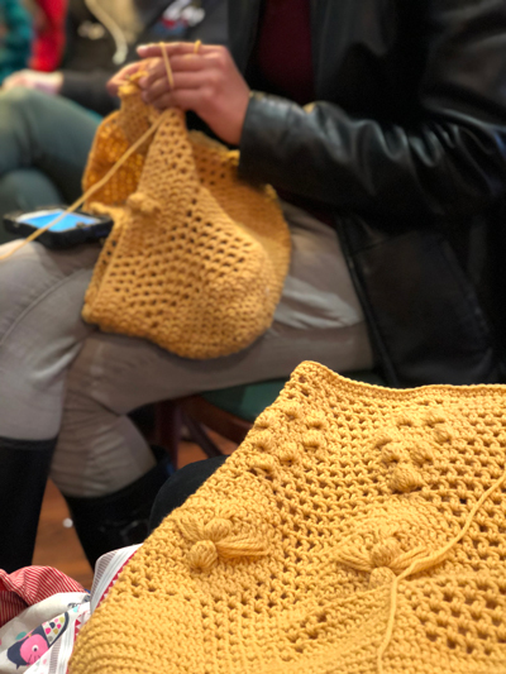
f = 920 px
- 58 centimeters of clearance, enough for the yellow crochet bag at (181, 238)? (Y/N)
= Y.
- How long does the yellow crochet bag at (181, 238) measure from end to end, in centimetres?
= 35.0
